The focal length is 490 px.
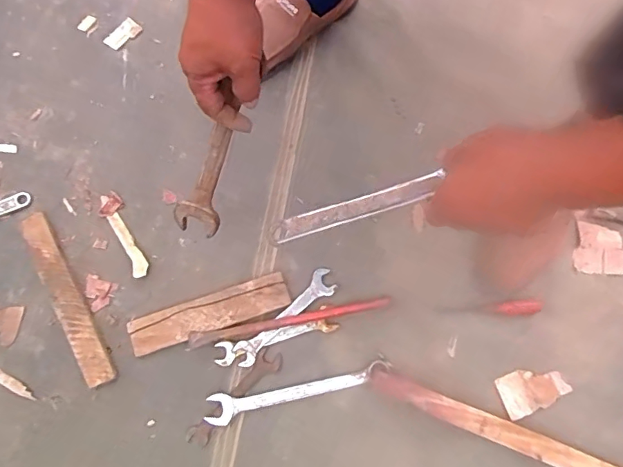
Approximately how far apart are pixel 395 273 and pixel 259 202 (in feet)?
0.722

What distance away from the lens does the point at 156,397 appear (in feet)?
2.082

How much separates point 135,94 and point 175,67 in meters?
0.074

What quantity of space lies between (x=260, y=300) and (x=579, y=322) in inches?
17.68

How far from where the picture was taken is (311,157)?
29.11 inches

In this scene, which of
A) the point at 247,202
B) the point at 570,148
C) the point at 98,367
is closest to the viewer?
the point at 570,148

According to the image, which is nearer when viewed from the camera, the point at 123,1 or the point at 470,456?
the point at 470,456

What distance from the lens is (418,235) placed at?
2.385 ft

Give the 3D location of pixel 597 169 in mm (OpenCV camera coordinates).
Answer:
(183, -41, 330)

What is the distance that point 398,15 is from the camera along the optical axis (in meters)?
0.809

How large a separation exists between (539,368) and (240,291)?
1.383 ft

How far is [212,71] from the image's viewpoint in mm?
405

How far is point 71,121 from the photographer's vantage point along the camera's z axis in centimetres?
70.5

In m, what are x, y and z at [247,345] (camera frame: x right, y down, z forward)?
(-0.087, 0.150, 0.655)

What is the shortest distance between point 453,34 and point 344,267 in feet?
1.453

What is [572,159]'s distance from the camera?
34.1cm

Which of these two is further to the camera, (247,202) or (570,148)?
(247,202)

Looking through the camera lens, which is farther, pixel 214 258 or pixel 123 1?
pixel 123 1

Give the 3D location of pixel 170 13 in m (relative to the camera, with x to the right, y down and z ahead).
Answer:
(-0.222, -0.346, 0.757)

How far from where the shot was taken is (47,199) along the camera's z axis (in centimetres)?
67.6

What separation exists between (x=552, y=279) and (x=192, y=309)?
20.11 inches

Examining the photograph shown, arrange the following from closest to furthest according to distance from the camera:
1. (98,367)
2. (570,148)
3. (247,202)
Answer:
(570,148) < (98,367) < (247,202)

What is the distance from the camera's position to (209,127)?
72.6 cm
